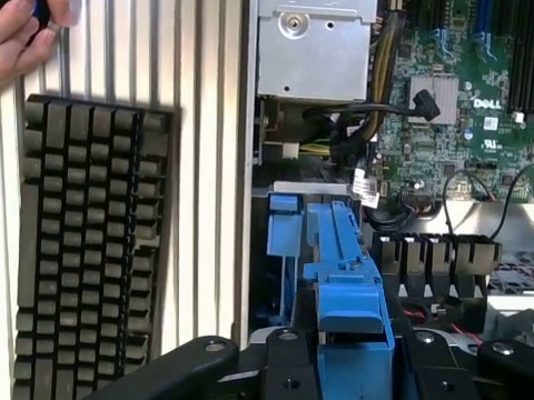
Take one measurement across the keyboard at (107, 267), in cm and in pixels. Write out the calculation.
Actual size ≈ 11.9 cm
Edges: (20, 262), (155, 270)
Size in pixels = √((155 − 20)² + (270 − 262)²) = 135 px
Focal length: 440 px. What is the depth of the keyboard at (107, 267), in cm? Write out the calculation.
Distance = focal length × actual size / size in pixels = 440 × 11.9 / 135 = 38.8 cm
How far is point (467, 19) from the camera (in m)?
0.397
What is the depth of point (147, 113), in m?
0.379
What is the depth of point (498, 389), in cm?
9.9
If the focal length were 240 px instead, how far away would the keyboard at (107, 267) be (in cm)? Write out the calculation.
Distance = focal length × actual size / size in pixels = 240 × 11.9 / 135 = 21.2 cm
